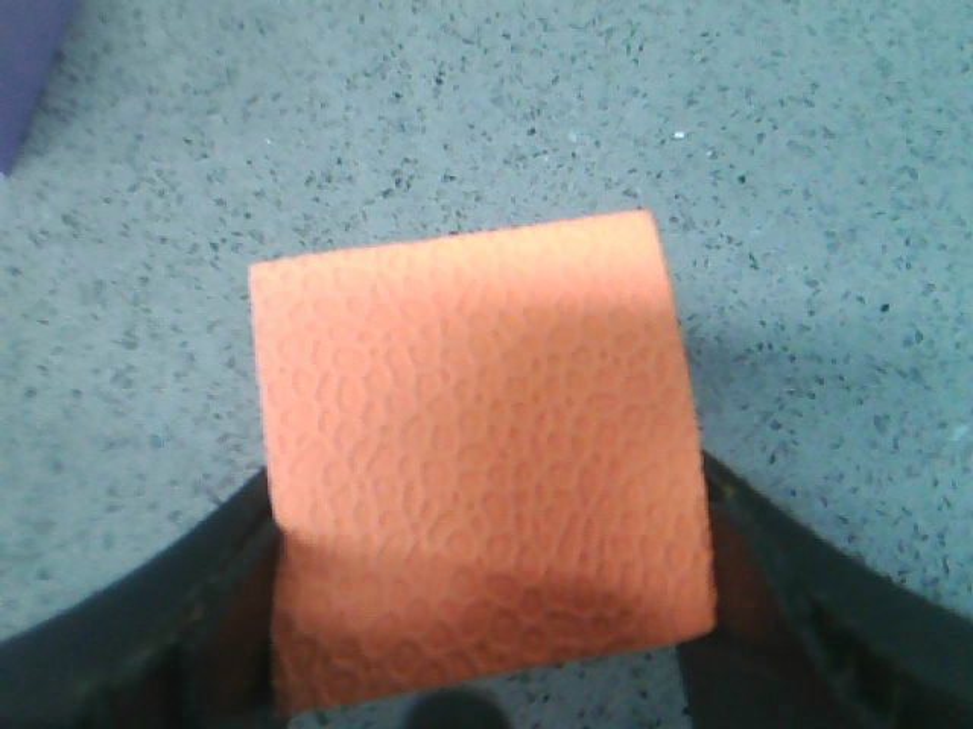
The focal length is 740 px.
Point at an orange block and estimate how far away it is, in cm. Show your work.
Position in the image: (488, 492)
Edges: (444, 238), (501, 670)
Size in the image = sqrt((501 - 444)^2 + (670 - 238)^2) = 436 px
Actual size: about 5.4 cm
Depth = focal length * actual size / size in the image = 740 * 5.4 / 436 = 9.2 cm
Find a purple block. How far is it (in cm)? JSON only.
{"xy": [22, 79], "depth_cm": 19.1}
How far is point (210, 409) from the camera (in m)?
0.17
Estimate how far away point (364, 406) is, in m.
0.09
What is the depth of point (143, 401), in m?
0.17
